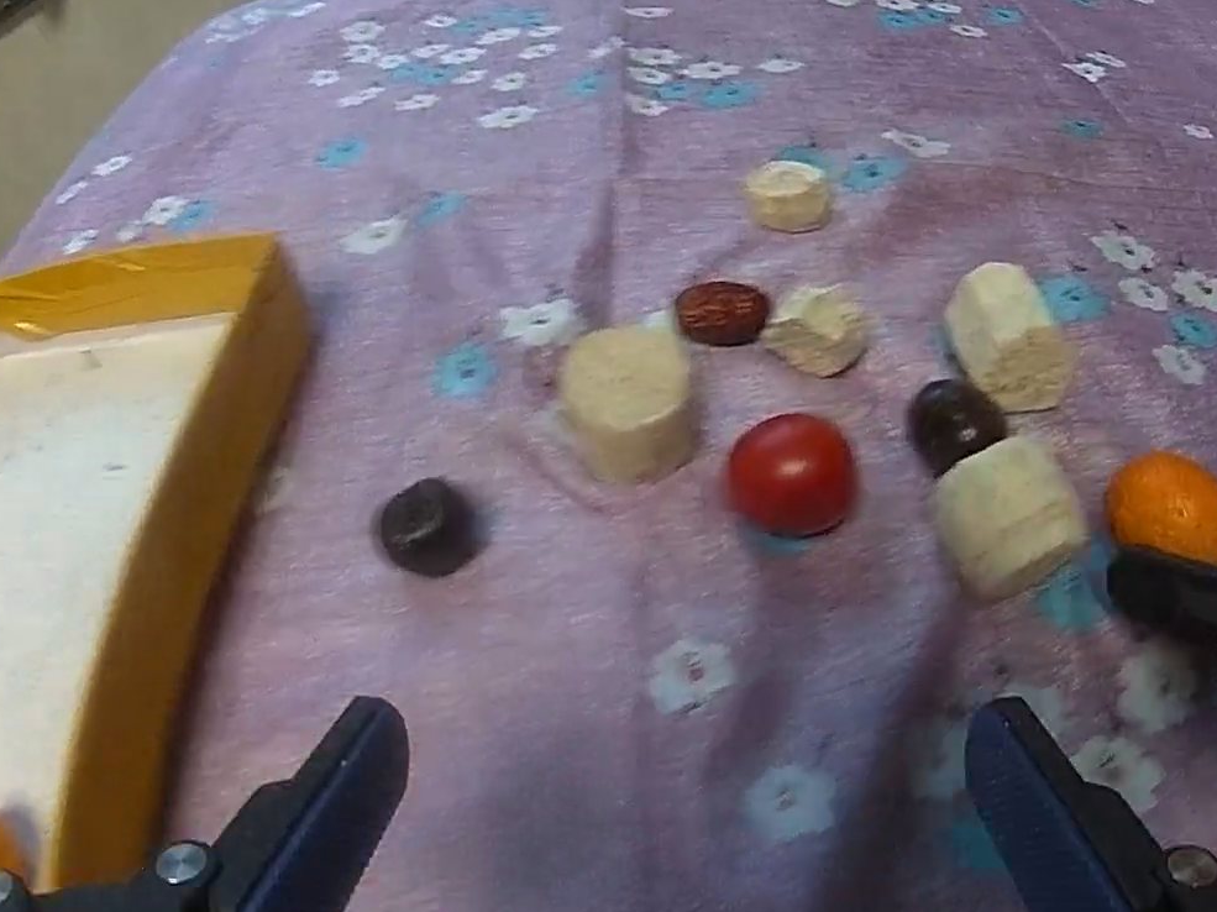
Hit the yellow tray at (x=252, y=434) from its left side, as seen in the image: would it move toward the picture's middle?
Yes

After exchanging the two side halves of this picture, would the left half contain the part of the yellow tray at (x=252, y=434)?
No

